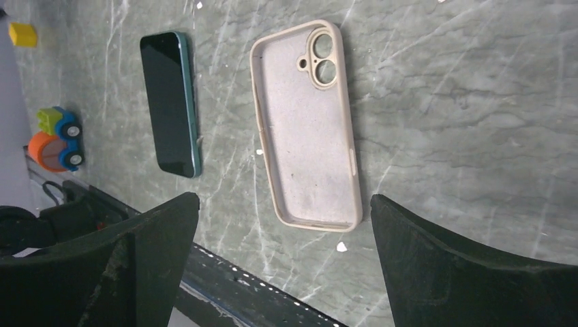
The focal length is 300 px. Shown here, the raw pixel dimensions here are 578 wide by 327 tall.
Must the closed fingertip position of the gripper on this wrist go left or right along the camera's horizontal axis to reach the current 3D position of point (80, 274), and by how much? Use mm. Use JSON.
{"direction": "left", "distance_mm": 45}

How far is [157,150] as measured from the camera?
338 mm

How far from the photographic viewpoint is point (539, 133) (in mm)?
154

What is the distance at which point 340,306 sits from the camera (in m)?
0.252

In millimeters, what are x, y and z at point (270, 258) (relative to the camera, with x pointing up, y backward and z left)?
(-93, -286, 23)

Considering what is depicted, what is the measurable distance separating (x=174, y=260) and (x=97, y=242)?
1.68 inches

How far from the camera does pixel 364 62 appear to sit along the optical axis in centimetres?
19.5

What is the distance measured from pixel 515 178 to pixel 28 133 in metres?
0.829

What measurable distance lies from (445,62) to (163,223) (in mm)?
170

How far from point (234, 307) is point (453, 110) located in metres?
0.301

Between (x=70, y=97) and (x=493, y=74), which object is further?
(x=70, y=97)

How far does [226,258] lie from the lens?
1.064 feet

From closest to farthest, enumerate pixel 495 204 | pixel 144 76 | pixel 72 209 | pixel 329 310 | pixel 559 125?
pixel 559 125, pixel 495 204, pixel 329 310, pixel 144 76, pixel 72 209

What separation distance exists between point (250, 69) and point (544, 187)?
215mm

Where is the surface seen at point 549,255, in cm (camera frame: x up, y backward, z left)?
(-5.2, -16.3, -14.2)

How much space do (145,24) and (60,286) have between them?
1.055ft

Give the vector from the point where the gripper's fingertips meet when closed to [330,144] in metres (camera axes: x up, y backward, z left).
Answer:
(0.032, -0.073, -0.033)

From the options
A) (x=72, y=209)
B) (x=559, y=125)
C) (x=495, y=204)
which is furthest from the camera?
(x=72, y=209)

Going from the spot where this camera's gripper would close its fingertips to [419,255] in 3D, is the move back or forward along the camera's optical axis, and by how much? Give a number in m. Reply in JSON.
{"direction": "back", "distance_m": 0.058}

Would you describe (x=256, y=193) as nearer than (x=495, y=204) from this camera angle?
No

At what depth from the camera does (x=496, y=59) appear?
15.7cm

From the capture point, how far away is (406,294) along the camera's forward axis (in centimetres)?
10.2

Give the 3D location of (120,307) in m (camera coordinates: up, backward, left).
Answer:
(-0.042, -0.085, 0.050)

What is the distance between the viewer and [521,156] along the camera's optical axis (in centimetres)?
16.0

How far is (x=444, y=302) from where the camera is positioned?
0.076 metres

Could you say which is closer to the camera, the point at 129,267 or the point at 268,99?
the point at 129,267

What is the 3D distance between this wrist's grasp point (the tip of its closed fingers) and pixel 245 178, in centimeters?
13.7
